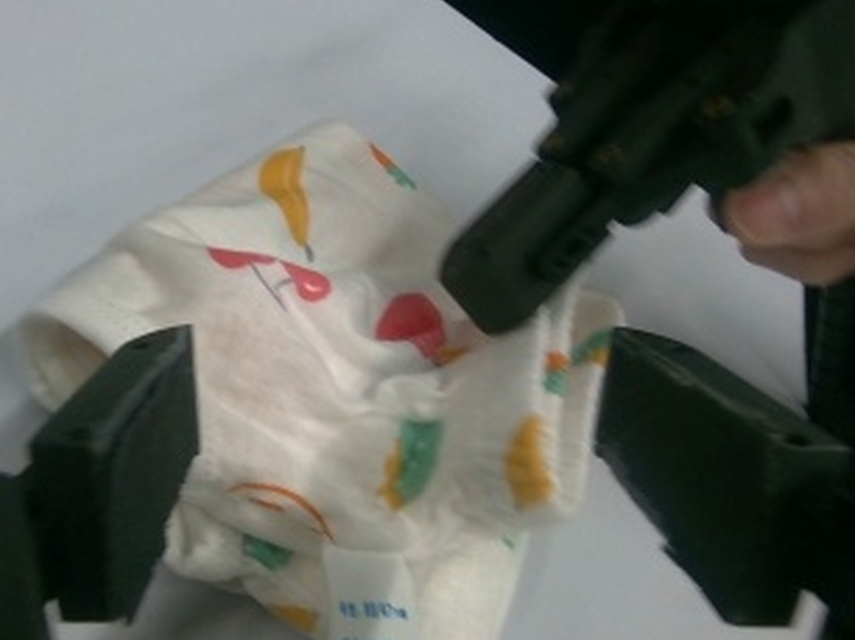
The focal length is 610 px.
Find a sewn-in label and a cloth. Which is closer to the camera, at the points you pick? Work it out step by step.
Sewn-in label: at (373, 635), depth ≈ 10.9 cm
Cloth: at (398, 428), depth ≈ 13.1 cm
Comparison: 10.9 < 13.1
Answer: sewn-in label
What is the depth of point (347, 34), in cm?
31.3
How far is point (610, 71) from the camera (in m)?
0.163
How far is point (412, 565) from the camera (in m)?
0.124
